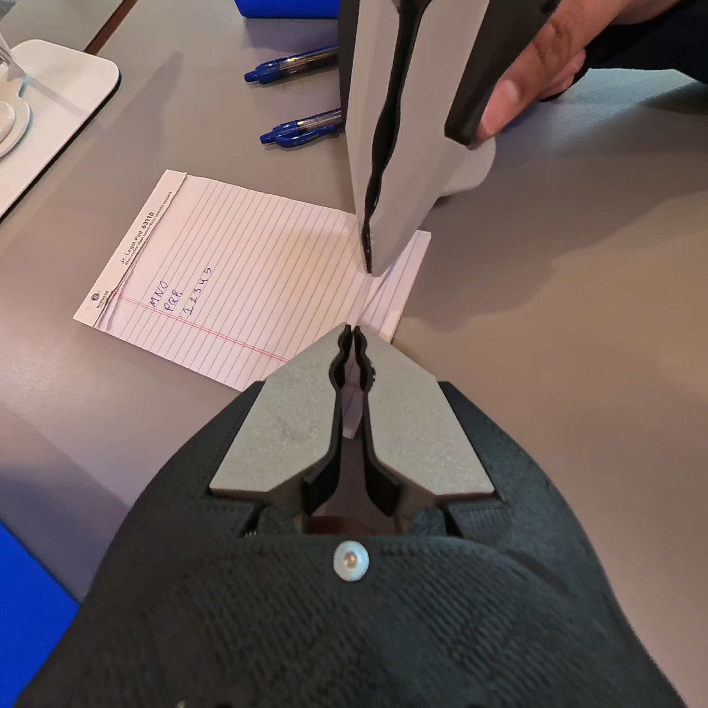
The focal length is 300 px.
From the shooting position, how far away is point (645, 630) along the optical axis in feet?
0.384

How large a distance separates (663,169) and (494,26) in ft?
0.519

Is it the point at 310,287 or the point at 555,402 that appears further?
the point at 310,287

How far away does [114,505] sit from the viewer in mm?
165

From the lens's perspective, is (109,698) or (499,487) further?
(499,487)

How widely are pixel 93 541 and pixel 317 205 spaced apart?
0.235 meters

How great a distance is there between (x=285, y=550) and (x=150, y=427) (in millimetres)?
164

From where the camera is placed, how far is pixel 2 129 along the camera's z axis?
25.8 centimetres

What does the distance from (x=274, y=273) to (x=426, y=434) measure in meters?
0.149

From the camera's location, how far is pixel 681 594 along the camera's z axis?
11.8 centimetres

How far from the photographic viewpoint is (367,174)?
0.129 metres

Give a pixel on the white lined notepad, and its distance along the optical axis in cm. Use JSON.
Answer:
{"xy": [245, 276], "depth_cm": 19.1}

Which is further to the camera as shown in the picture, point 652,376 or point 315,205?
point 315,205

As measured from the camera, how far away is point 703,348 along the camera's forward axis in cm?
14.0

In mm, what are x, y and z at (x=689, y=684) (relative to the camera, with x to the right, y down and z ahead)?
(125, 124, 111)

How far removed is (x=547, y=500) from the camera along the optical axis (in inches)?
2.47

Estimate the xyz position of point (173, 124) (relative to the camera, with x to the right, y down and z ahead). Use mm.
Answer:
(-148, -188, 243)

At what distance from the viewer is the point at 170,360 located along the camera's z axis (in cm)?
18.4
